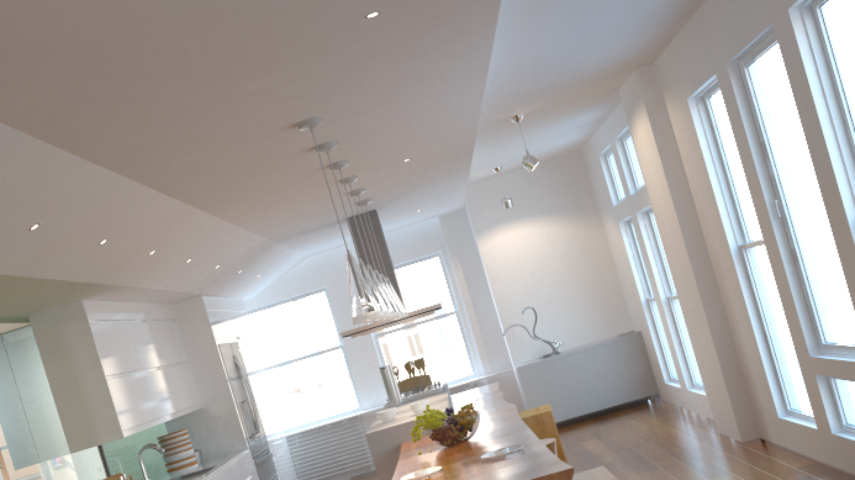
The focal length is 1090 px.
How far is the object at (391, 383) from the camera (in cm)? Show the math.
Endpoints: (386, 365), (397, 406)
True size: about 36.3 cm
Size in the image = sqrt((397 - 386)^2 + (406 - 365)^2) = 42 px
Distance = focal length * true size / size in the image = 1090 * 36.3 / 42 = 942.1 cm
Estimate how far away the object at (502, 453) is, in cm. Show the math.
Endpoints: (480, 458), (524, 448)
True size: about 22.3 cm
Size in the image = sqrt((524 - 480)^2 + (458 - 448)^2) = 45 px
Distance = focal length * true size / size in the image = 1090 * 22.3 / 45 = 540.2 cm
